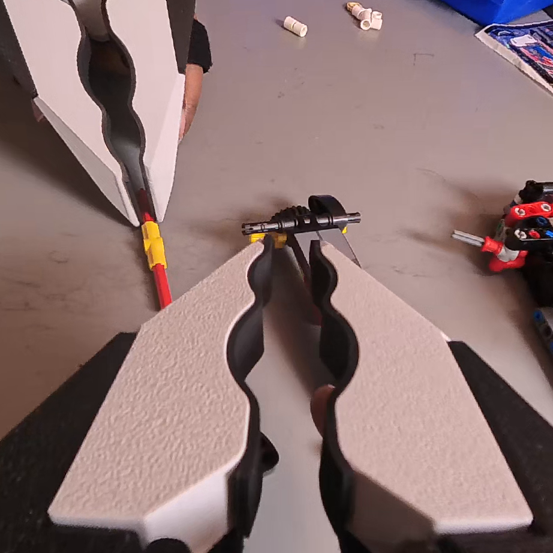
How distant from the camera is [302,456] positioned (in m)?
0.173

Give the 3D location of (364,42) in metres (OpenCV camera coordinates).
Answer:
(0.068, -0.173, 0.362)

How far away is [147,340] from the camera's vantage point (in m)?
0.095

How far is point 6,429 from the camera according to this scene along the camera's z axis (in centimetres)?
16.8

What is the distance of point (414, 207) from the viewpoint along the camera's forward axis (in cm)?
26.0

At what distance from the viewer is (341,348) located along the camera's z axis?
10.0cm

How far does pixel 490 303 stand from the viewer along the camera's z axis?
226mm

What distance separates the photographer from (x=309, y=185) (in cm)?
26.1

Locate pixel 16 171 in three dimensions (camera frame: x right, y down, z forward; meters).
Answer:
(-0.124, -0.050, 0.241)

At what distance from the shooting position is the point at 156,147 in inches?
8.37

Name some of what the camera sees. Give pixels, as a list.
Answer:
- axle [164,290]
